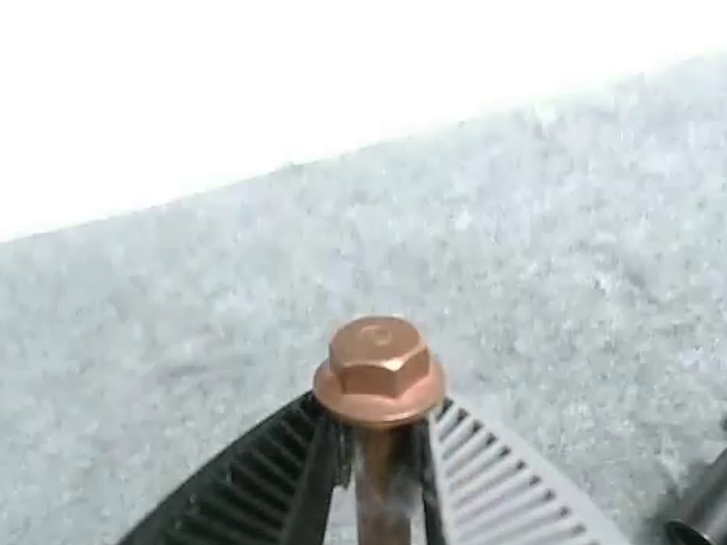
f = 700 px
<question>depth check: the point at column 671, row 24 vs the point at column 205, row 359, which is farther</question>
<answer>The point at column 671, row 24</answer>
<question>Say whether the point at column 609, row 156 is located less than 0.8 m from the camera that shot this. (Y/N)</question>
<answer>Y</answer>
<question>Which is the closer of the two, the point at column 514, row 53 or the point at column 542, row 438?</question>
<answer>The point at column 542, row 438</answer>
<question>Find the distance between the point at column 84, row 312 and the camera. Roughly is fine.</question>
<answer>0.37 m</answer>
<question>Depth estimate for the point at column 615, row 151, please. Roughly is fine.</question>
<answer>0.37 m</answer>
